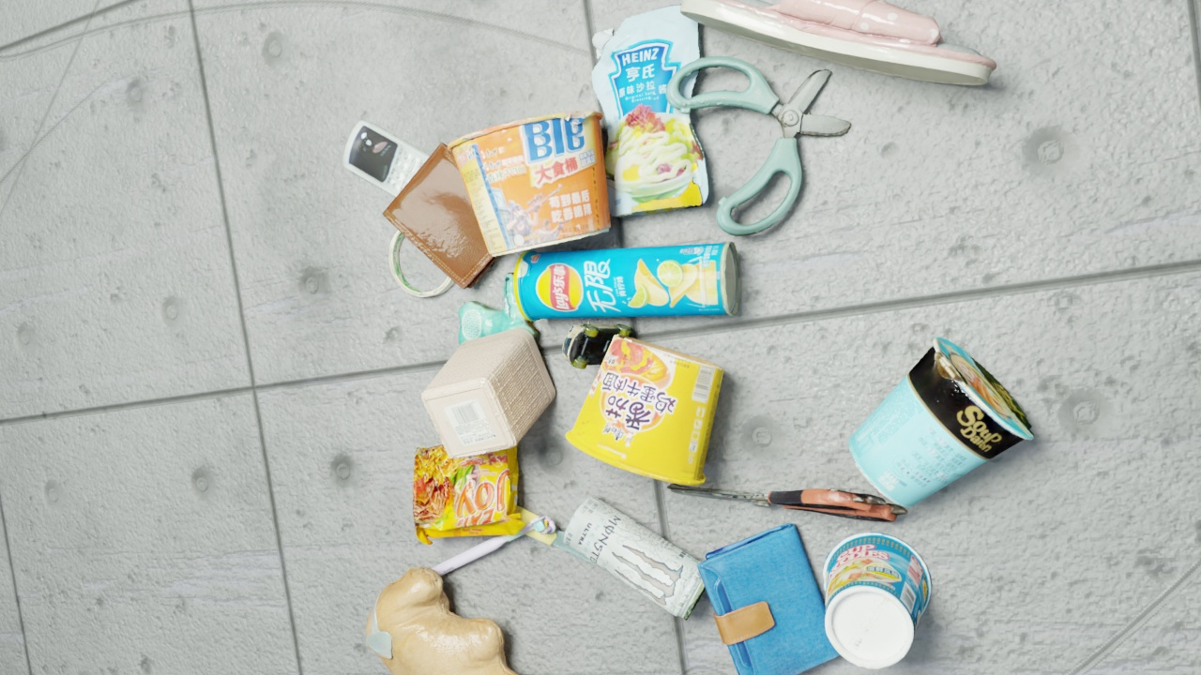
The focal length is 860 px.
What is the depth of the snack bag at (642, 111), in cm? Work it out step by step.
Opposite edges: (646, 12), (658, 211)
True span across the view ≈ 19.2 cm
Span in pixels = √((658 − 646)² + (211 − 12)²) = 199 px
Depth = focal length × true span / span in pixels = 860 × 19.2 / 199 = 83.0 cm
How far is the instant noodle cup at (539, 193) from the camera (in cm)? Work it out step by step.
Opposite edges: (447, 149), (601, 117)
True span across the view ≈ 15.0 cm
Span in pixels = √((601 − 447)² + (149 − 117)²) = 157 px
Depth = focal length × true span / span in pixels = 860 × 15.0 / 157 = 82.2 cm
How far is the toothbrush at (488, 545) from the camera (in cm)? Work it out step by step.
Opposite edges: (432, 569), (552, 522)
True span across the view ≈ 14.1 cm
Span in pixels = √((552 − 432)² + (569 − 522)²) = 129 px
Depth = focal length × true span / span in pixels = 860 × 14.1 / 129 = 94.0 cm
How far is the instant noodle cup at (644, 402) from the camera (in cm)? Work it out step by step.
Opposite edges: (565, 434), (705, 477)
True span across the view ≈ 13.7 cm
Span in pixels = √((705 − 565)² + (477 − 434)²) = 146 px
Depth = focal length × true span / span in pixels = 860 × 13.7 / 146 = 80.7 cm
